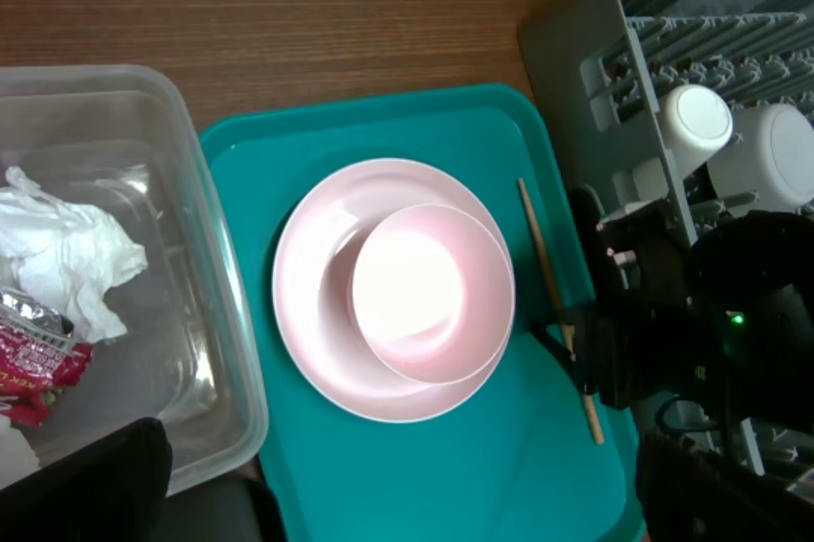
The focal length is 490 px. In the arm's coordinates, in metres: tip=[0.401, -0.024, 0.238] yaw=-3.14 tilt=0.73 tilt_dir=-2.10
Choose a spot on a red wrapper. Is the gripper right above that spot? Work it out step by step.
Red wrapper: at (6, 363)
Spot straight below the gripper: (274, 390)
Error right in the image ~ -0.116 m
Error up in the image ~ 0.011 m
Image right, in the arm's axes = (cos(yaw), sin(yaw)) = (cos(-3.14), sin(-3.14)) = (-1.000, -0.002)
Image up, in the arm's axes = (-sin(yaw), cos(yaw)) = (0.002, -1.000)
Move = error right * image right + error up * image up = -0.116 * (-1.000, -0.002) + 0.011 * (0.002, -1.000) = (0.116, -0.011) m
Goal = tip + move = (0.401, -0.024) + (0.116, -0.011) = (0.517, -0.035) m
Length of the move = sqrt(0.116**2 + (-0.011)**2) = 0.117 m
Lined up (within 0.02 m)? 0.117 >= 0.02, so no
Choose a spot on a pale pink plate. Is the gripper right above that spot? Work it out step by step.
Pale pink plate: at (385, 185)
Spot straight below the gripper: (274, 390)
Error right in the image ~ 0.088 m
Error up in the image ~ 0.139 m
Image right, in the arm's axes = (cos(yaw), sin(yaw)) = (cos(-3.14), sin(-3.14)) = (-1.000, -0.002)
Image up, in the arm's axes = (-sin(yaw), cos(yaw)) = (0.002, -1.000)
Move = error right * image right + error up * image up = 0.088 * (-1.000, -0.002) + 0.139 * (0.002, -1.000) = (-0.088, -0.139) m
Goal = tip + move = (0.401, -0.024) + (-0.088, -0.139) = (0.313, -0.163) m
Length of the move = sqrt((-0.088)**2 + (-0.139)**2) = 0.165 m
Lined up (within 0.02 m)? 0.165 >= 0.02, so no
